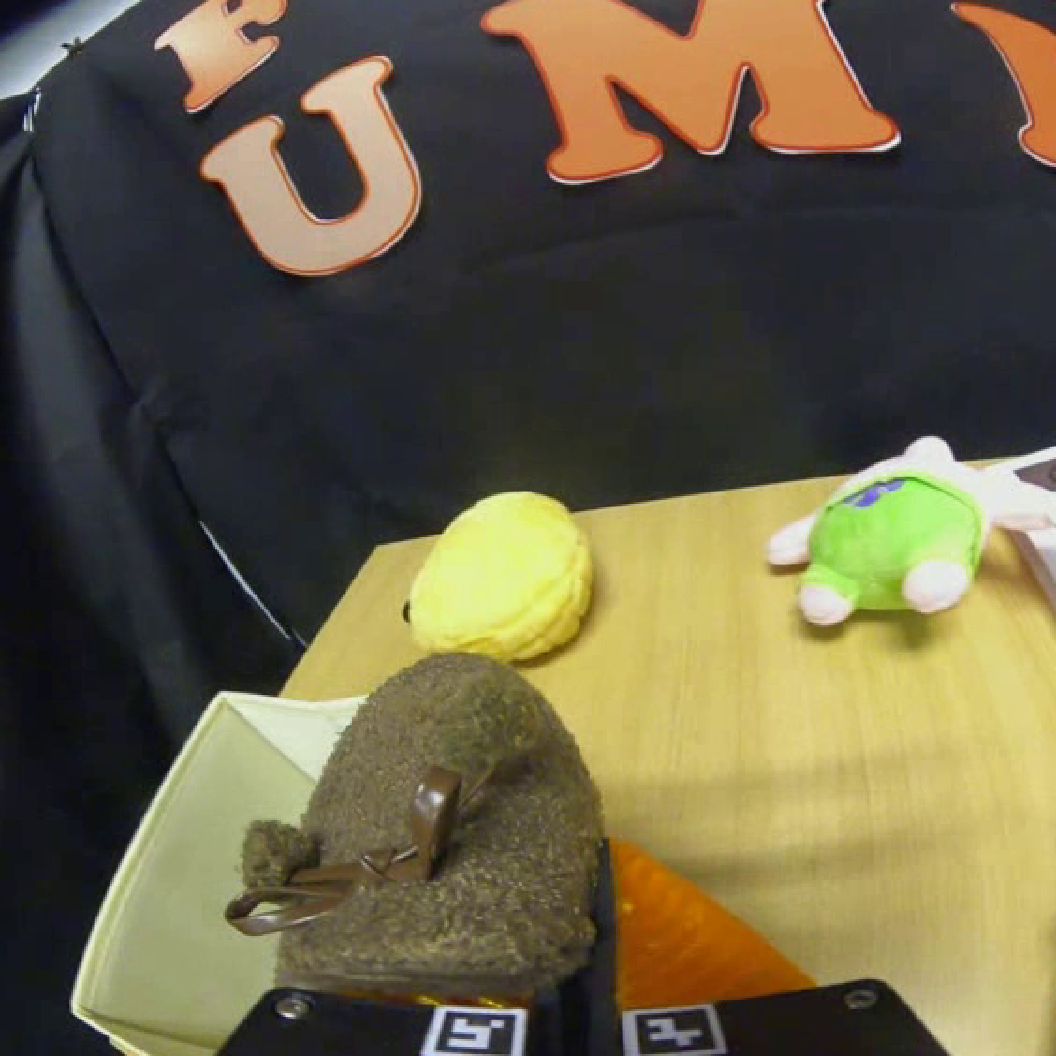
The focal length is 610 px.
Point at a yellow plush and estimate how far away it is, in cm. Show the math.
Location: (508, 572)
Endpoints: (416, 577), (590, 577)
Apparent size = 590 - 416 = 174 px
Actual size ≈ 14.3 cm
Distance from the camera = focal length × actual size / apparent size = 610 × 14.3 / 174 = 50.1 cm
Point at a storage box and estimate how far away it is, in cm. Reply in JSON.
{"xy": [175, 974], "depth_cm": 20.2}
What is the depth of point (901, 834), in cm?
30.4
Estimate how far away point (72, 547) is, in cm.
63.5
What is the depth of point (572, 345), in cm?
63.5
